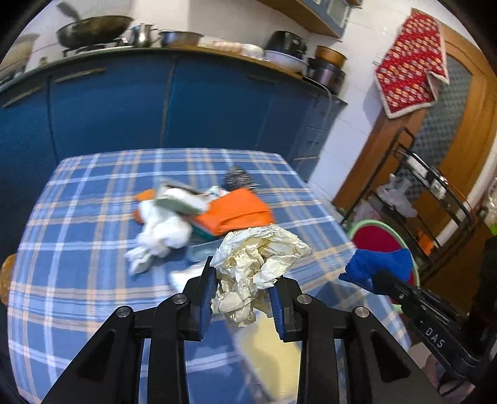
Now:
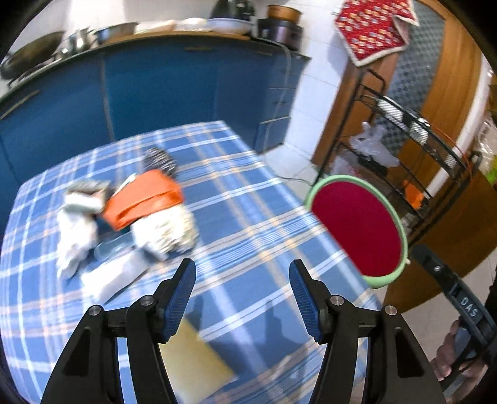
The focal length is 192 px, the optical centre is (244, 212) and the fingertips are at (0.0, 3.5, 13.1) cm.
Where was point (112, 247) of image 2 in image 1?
[200, 250]
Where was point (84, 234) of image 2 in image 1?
[179, 232]
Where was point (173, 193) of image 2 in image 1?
[270, 213]
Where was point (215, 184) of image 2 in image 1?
[287, 212]
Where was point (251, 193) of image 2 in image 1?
[315, 225]
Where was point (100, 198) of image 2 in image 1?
[202, 201]
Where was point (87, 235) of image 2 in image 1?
[182, 234]
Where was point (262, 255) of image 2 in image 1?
[326, 275]
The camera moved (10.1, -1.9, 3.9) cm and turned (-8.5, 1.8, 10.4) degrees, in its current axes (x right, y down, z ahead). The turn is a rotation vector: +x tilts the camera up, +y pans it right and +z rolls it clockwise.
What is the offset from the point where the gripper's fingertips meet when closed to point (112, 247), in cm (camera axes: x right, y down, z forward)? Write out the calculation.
Same point in image 1: (200, 250)
Lens distortion: too large to triangulate
Depth ≈ 17.9 cm
Right of the camera ≈ -15.0 cm
Down from the camera ≈ 4.0 cm
From the fingertips = (right, down, depth) - fingertips = (-15.0, 4.0, 17.9) - (0.0, 3.5, 13.1) = (-15.0, 0.5, 4.8) cm
Would closing now pinch that exact spot? no
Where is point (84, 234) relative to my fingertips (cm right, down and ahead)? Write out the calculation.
Same point in image 1: (179, 232)
Lens distortion: too large to triangulate
Depth ≈ 15.3 cm
Right of the camera ≈ -17.1 cm
Down from the camera ≈ 2.3 cm
From the fingertips = (right, down, depth) - fingertips = (-17.1, 2.3, 15.3) - (0.0, 3.5, 13.1) = (-17.1, -1.2, 2.2) cm
Would closing now pinch that exact spot? no
